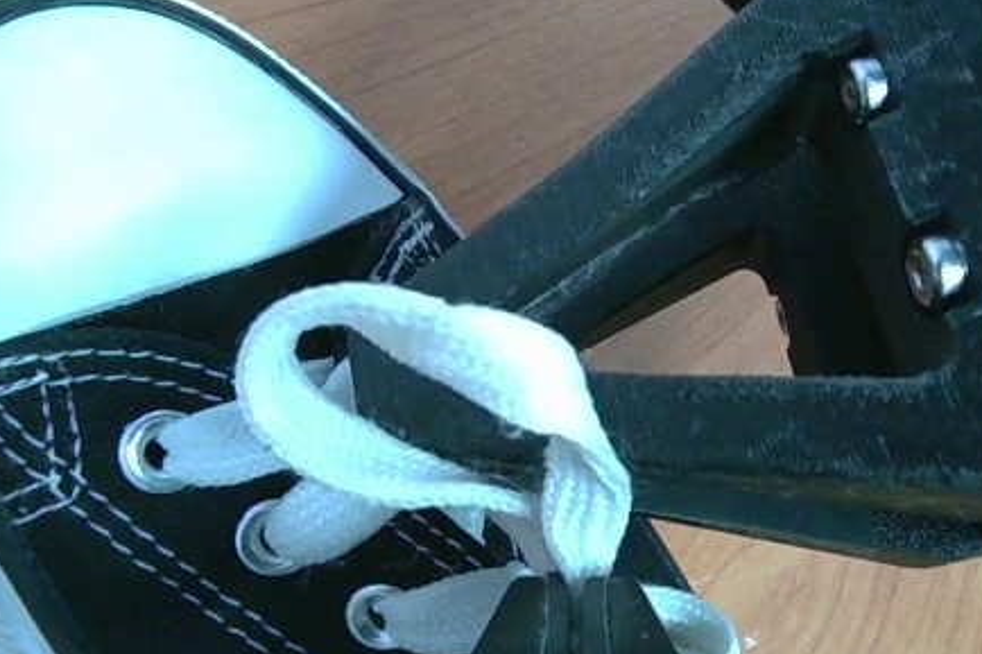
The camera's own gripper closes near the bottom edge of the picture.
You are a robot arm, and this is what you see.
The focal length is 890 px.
- how much sideways and how much vertical for the gripper to target the shoe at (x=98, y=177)
Measure in centimetres. Number only. Positive means right and down.
= [-6.1, -4.0]
- How far is it, along the gripper's heading, from the fingertips to the shoe (centimetres)? Number only.
= 3.6
